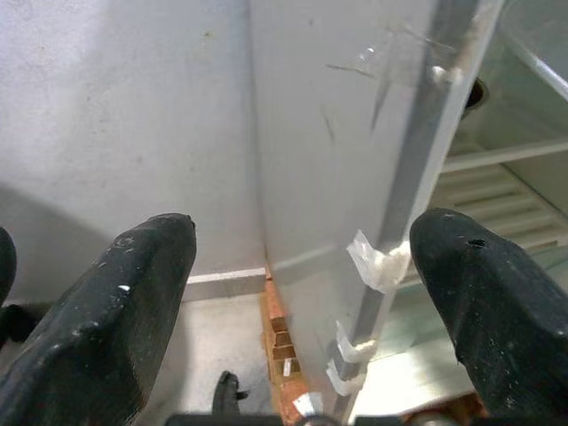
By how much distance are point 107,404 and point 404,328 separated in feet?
1.862

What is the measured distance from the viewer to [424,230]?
0.094m

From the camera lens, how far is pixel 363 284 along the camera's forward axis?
0.255 meters

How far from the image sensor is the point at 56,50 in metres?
0.514

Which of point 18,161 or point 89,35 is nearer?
point 89,35

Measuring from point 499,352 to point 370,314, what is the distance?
22.6 centimetres

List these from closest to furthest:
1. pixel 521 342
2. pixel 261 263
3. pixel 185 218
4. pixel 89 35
pixel 521 342 → pixel 185 218 → pixel 89 35 → pixel 261 263

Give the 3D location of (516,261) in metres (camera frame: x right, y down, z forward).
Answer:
(0.043, 0.009, 0.068)

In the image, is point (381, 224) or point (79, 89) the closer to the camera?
point (381, 224)

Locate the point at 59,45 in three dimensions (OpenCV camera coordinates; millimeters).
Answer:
(-325, -243, 510)

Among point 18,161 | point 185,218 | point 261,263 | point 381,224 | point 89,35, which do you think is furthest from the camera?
point 261,263

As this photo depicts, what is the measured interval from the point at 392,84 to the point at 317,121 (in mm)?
120

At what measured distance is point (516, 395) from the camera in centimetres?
6.4

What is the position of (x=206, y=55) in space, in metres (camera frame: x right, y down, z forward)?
(-0.123, -0.246, 0.551)

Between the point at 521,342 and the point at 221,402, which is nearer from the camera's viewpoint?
the point at 521,342

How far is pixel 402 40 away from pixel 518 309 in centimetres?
13.0

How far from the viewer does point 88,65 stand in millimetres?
534

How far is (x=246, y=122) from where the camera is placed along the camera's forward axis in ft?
2.091

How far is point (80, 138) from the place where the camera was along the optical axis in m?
0.608

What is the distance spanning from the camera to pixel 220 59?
1.829ft

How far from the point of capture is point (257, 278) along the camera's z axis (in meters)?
0.915

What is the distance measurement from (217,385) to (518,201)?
691mm

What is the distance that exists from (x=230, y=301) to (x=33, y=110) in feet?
1.968
